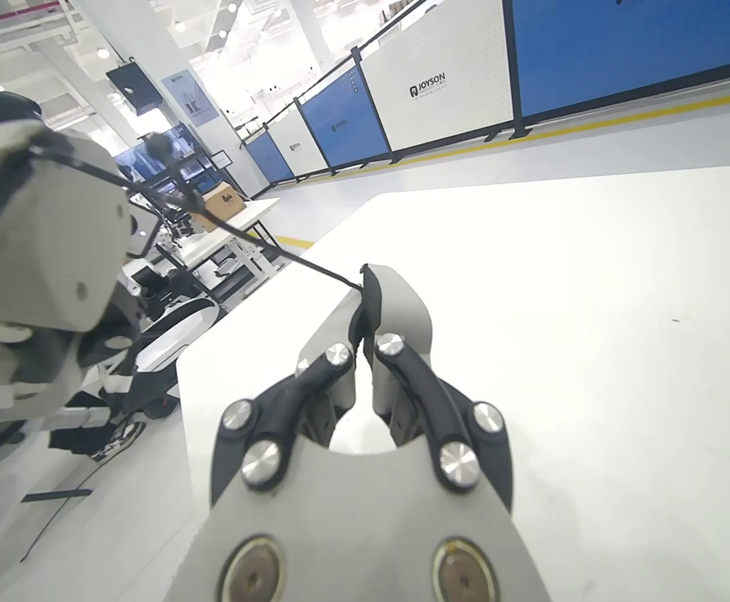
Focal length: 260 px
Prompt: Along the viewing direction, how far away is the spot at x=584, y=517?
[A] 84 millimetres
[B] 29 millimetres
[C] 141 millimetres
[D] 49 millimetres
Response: [C] 141 millimetres

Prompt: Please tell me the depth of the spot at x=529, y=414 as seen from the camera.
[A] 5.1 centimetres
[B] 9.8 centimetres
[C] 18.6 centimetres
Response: [C] 18.6 centimetres

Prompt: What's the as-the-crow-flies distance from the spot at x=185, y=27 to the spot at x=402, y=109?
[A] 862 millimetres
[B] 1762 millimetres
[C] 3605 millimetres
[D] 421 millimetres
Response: [C] 3605 millimetres

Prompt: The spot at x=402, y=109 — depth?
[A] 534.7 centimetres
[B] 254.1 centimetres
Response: [B] 254.1 centimetres

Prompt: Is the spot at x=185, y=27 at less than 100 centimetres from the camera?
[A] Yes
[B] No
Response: [B] No

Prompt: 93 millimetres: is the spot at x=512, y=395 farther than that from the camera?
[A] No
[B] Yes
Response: [B] Yes

